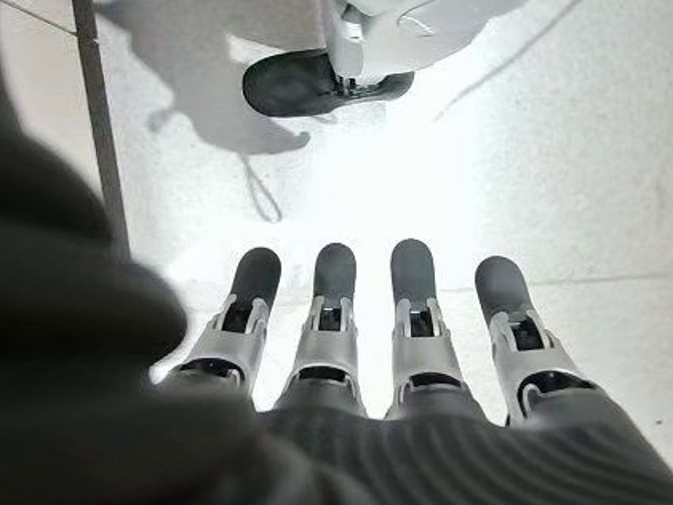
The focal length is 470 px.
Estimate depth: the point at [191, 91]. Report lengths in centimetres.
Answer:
Depth: 51.3 cm.
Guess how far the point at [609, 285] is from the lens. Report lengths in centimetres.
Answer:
Close to 55.9 cm.
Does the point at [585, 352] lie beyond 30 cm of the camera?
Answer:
Yes.
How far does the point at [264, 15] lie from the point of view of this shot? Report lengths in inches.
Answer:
Looks like 19.9 in.
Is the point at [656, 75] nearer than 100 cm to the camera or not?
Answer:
Yes.
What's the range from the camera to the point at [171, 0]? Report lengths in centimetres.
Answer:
Estimated at 49.8 cm.
